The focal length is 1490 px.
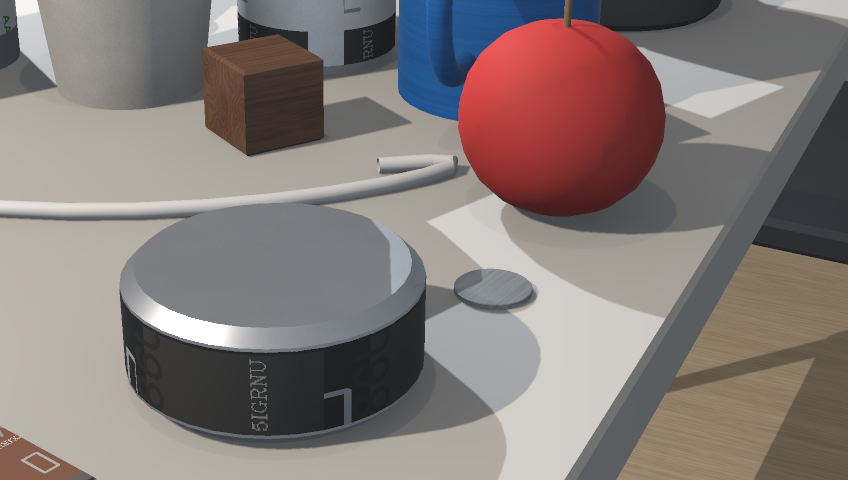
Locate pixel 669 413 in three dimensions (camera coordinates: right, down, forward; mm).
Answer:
(314, 222, 1899)

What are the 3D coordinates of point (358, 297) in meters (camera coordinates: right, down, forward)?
(-0.017, 0.015, 0.395)

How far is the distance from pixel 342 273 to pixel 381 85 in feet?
0.820

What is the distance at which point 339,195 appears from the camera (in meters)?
0.532

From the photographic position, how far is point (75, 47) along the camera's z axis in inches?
23.65

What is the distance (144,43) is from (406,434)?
10.30 inches

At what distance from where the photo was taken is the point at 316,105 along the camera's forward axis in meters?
0.578

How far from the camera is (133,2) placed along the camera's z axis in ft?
1.927

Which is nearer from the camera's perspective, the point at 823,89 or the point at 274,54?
the point at 274,54

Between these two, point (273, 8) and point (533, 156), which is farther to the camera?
point (273, 8)

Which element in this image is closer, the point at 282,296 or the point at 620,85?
the point at 282,296

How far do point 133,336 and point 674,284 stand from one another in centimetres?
18.0

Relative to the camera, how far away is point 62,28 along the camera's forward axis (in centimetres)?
59.9

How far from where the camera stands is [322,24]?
63.9 centimetres

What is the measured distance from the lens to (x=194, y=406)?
0.389 metres

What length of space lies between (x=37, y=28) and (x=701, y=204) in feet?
1.121

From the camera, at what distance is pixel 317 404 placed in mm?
387

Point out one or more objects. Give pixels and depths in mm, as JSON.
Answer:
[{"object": "coin", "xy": [493, 289], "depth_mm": 471}, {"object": "can", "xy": [273, 321], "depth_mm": 382}]
